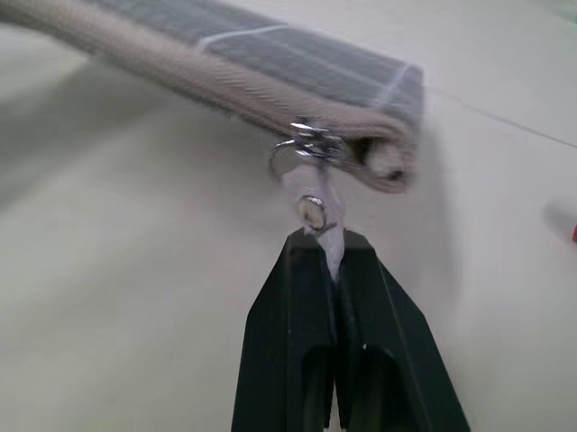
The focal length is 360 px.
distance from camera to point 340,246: 0.073 metres
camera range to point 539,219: 0.155 metres
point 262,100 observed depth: 0.085 metres
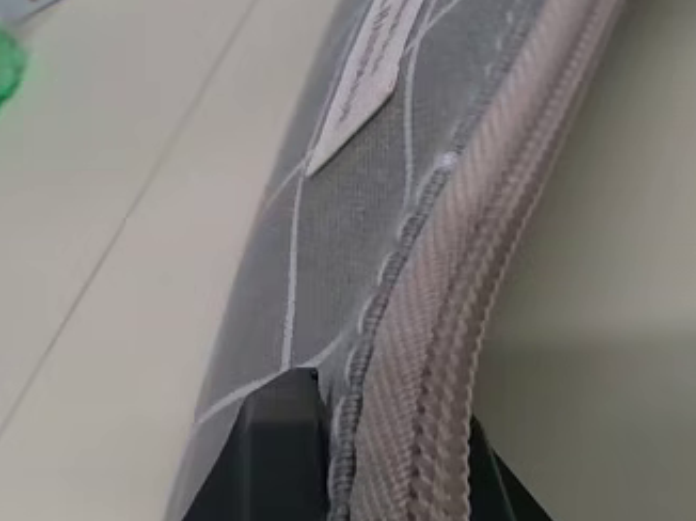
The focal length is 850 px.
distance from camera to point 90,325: 0.259 metres
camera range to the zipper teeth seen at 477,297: 0.075 metres
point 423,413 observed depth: 0.067 metres
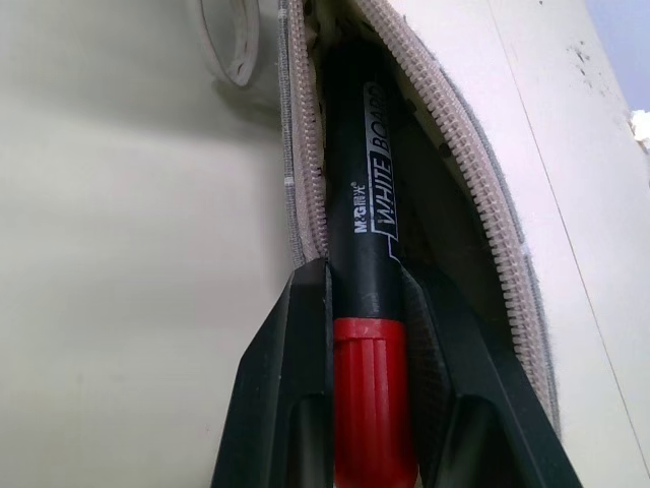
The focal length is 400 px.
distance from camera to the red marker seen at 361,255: 0.088 metres
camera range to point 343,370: 0.076 metres
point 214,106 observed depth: 0.139 metres
